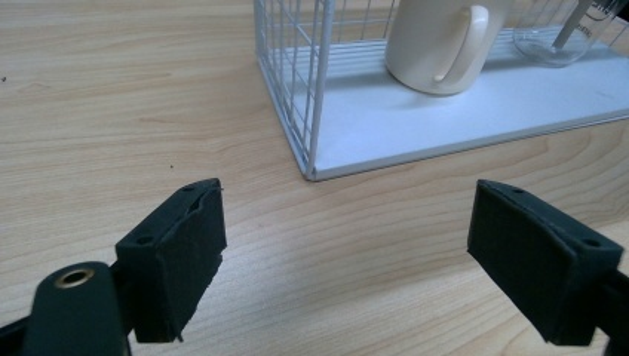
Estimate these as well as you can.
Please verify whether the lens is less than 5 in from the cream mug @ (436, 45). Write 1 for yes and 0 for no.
0
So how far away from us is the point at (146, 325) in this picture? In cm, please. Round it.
7 cm
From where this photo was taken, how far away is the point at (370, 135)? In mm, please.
238 mm
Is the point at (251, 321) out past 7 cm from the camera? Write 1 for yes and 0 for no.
1
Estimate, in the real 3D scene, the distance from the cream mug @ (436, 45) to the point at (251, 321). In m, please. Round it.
0.23 m
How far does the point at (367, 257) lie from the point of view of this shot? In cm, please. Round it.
19 cm
